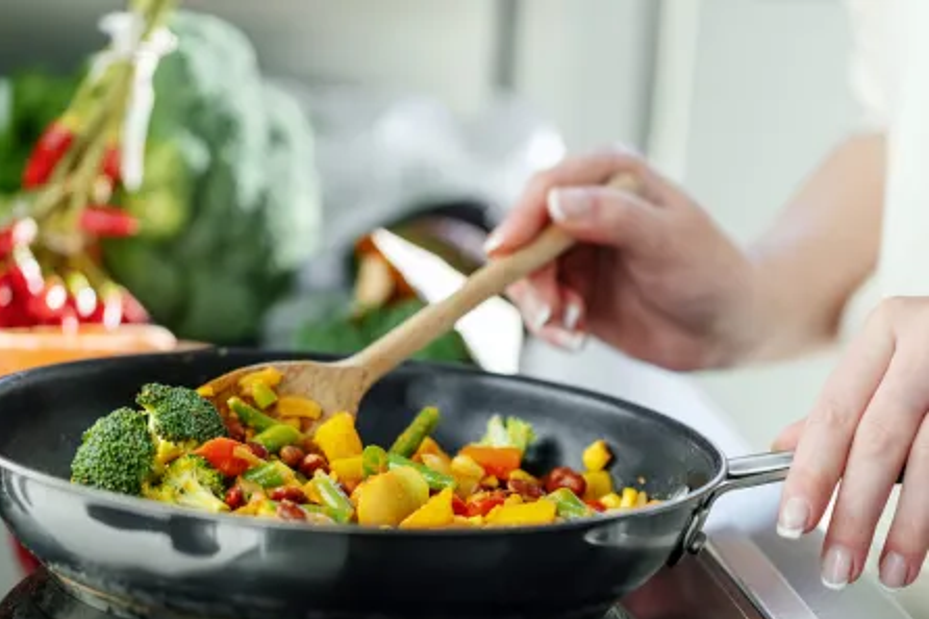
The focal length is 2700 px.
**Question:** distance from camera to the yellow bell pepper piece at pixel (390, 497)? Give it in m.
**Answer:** 0.964 m

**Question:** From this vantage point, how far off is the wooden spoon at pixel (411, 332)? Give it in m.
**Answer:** 1.114 m

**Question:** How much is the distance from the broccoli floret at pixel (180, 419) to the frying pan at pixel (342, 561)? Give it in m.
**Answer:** 0.168 m

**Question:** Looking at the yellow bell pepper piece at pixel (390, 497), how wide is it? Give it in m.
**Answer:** 0.026 m

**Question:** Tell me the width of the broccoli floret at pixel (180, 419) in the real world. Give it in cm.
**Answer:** 3.0 cm

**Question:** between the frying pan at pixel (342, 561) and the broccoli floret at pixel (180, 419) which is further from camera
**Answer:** the broccoli floret

